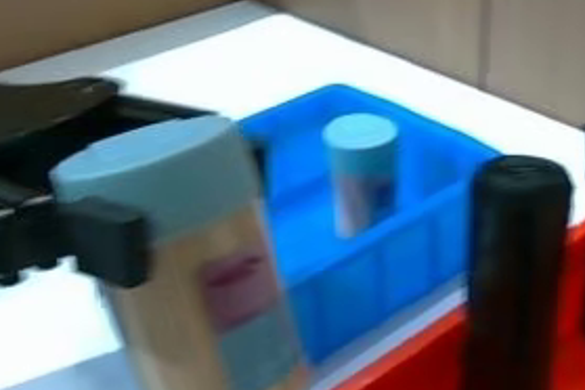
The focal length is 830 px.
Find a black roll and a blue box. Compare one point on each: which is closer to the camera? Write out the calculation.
Black roll: at (521, 193), depth ≈ 33.2 cm
Blue box: at (349, 284), depth ≈ 46.6 cm
Comparison: 33.2 < 46.6
Closer: black roll
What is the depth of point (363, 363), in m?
0.477
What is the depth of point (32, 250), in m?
0.196
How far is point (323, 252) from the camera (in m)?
0.570
